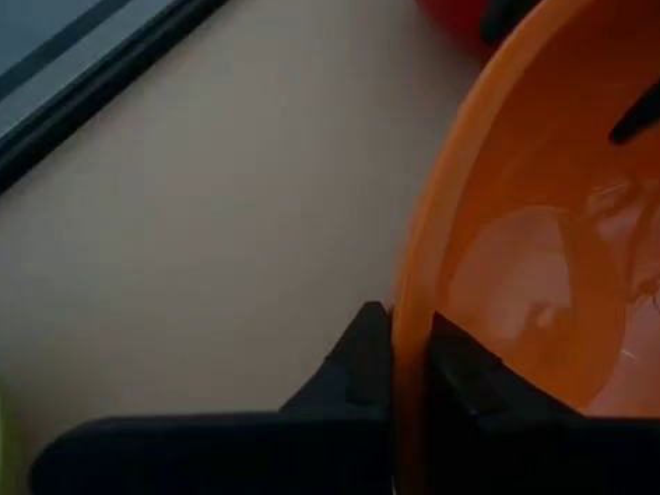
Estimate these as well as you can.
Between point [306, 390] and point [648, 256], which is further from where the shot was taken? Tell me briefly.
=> The more distant is point [648, 256].
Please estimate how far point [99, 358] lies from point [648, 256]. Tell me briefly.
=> They're about 11.9in apart.
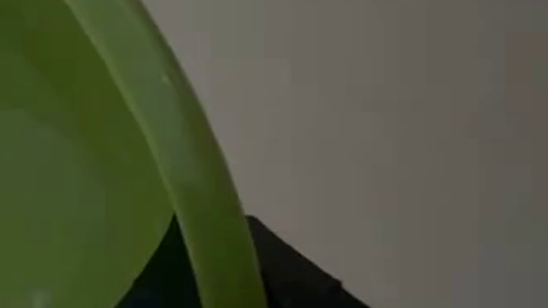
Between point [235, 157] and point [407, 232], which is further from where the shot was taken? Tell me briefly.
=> The more distant is point [235, 157].
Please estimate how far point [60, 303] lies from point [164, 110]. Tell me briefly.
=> They're about 3.0in apart.
